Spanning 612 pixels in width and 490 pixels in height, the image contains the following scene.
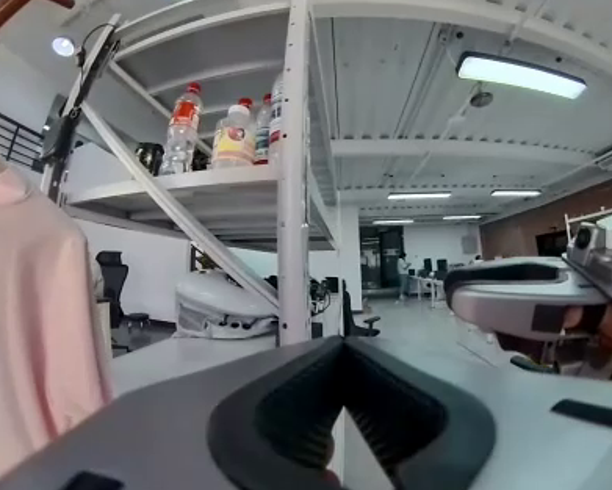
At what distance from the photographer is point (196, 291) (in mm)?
880

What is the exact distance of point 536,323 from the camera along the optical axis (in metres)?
0.098

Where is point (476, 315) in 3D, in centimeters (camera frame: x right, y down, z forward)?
(10.5, 4.6, 12.2)

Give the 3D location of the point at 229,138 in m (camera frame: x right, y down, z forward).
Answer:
(-0.133, -0.177, 0.375)

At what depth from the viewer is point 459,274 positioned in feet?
0.572

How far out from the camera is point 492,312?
0.115 metres

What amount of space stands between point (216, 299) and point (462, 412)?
2.948 feet

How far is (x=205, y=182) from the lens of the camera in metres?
0.353

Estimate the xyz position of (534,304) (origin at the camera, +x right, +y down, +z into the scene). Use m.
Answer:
(0.128, 0.037, 0.096)

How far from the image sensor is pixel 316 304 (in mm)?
1248

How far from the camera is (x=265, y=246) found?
1400mm

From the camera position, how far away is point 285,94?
0.980ft

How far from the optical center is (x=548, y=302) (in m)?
0.092

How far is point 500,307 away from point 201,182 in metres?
0.394
